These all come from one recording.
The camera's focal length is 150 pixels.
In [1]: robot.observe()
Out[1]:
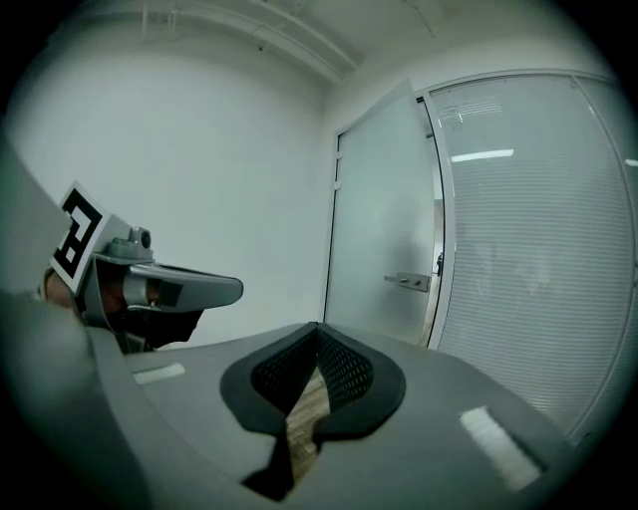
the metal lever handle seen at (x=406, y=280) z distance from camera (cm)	63.8
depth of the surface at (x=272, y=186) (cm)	115.8
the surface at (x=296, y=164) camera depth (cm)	128.2
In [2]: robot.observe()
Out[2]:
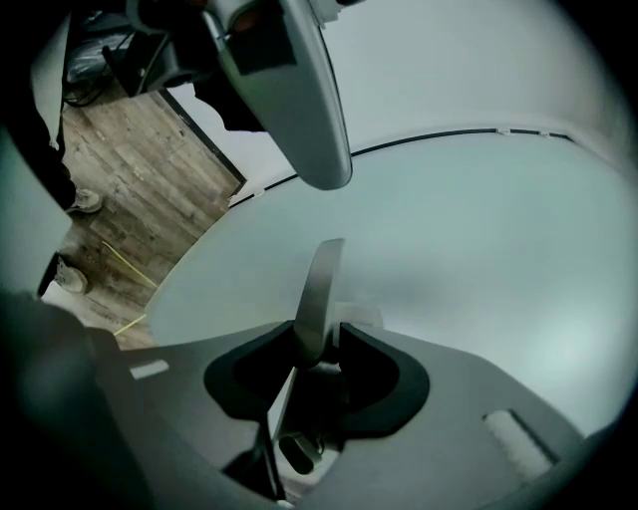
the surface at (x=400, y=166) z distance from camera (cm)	42.6
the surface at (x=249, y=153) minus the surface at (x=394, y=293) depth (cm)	55.3
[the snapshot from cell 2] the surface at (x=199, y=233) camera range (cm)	84.3
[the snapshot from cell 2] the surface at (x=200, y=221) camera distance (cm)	83.4
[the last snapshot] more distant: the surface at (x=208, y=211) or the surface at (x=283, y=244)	surface at (x=208, y=211)
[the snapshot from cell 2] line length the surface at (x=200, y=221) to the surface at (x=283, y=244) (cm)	78.6
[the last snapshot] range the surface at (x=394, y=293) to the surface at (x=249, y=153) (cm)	105.9
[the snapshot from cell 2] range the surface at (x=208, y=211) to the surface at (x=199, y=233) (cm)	16.0
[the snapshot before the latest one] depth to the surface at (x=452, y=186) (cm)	61.2
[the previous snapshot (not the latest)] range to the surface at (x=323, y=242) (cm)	133.0
